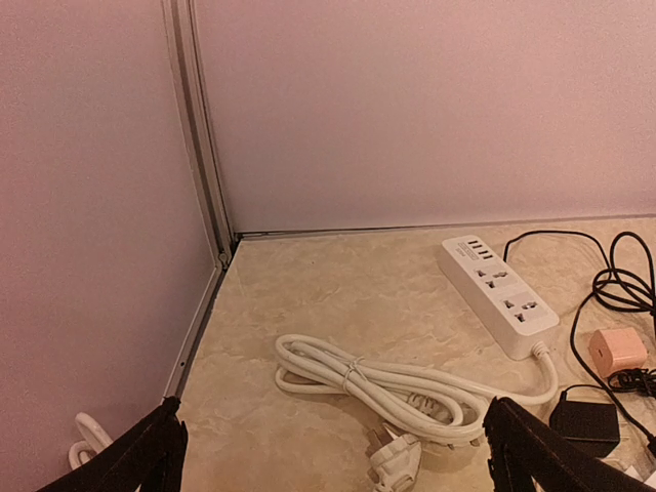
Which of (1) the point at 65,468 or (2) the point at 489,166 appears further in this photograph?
(2) the point at 489,166

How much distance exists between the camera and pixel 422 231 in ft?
1.534

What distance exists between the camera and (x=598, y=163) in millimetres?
450

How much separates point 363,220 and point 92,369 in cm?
39.2

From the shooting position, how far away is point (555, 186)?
475 millimetres

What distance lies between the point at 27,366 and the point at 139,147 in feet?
0.762

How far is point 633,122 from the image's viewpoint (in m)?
0.408

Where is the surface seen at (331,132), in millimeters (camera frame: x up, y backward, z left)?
(145, -446, -3)

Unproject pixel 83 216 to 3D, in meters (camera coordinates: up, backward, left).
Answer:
(0.022, -0.228, 0.184)

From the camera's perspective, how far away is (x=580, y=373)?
245mm

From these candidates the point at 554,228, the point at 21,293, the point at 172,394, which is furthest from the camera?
the point at 554,228

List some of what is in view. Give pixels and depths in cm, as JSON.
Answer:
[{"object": "white power strip", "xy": [499, 295], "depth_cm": 30.2}, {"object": "pink adapter", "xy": [617, 350], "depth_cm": 22.7}]

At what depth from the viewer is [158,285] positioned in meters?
0.342

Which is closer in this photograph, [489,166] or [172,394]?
[172,394]

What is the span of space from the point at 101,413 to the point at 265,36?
0.425 meters

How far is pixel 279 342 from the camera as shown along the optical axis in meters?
0.278

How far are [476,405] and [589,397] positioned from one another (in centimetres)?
12.6

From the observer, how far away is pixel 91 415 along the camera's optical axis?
20.6 cm
